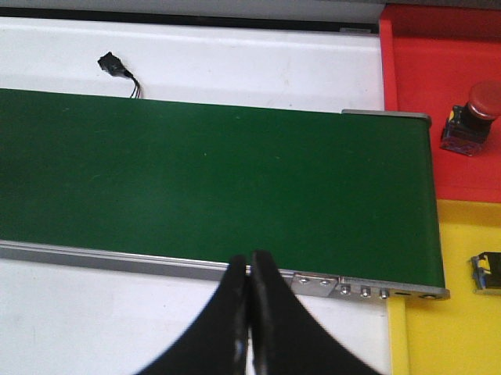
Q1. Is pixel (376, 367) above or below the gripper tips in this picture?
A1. below

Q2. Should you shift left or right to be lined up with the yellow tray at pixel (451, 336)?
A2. right

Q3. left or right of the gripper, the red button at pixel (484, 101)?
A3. right

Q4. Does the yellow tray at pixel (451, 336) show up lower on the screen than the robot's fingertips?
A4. yes

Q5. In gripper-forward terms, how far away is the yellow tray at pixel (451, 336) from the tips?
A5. 16.2 centimeters

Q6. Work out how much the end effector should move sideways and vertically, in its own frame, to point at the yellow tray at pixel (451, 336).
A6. 16.6 centimeters right / 16.8 centimeters down

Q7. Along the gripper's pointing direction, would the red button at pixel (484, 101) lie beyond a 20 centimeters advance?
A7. yes

